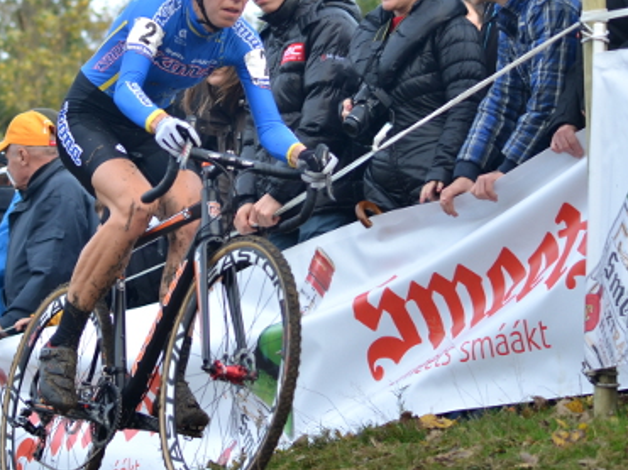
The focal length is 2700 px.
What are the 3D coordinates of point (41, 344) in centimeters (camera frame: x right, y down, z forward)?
(-143, 57, 1411)

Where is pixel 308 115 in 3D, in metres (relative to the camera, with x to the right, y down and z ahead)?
(-0.03, -0.64, 14.40)

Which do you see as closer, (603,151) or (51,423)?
(603,151)

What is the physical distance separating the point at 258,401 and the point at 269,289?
0.49 metres

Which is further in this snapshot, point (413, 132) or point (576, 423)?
point (413, 132)

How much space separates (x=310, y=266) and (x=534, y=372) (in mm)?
2359

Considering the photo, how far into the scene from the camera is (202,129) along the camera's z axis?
15842 millimetres

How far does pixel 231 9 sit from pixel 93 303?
1741 millimetres

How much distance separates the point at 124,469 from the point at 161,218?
1.74 meters

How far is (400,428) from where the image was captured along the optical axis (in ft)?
40.5

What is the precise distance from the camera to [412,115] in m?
13.7

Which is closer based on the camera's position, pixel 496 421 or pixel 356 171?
pixel 496 421

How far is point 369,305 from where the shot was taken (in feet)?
43.3

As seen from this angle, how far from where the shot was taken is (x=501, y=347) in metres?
12.0

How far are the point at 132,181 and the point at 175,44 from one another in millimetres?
672

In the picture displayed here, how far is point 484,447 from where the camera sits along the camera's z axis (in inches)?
429

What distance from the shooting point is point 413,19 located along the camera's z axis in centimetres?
1373

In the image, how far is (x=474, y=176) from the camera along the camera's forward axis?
12.6 metres

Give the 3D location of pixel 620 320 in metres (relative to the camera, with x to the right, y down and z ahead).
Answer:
(1.22, 0.34, 10.79)

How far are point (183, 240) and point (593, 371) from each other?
2596 millimetres

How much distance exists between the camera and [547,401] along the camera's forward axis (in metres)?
11.8
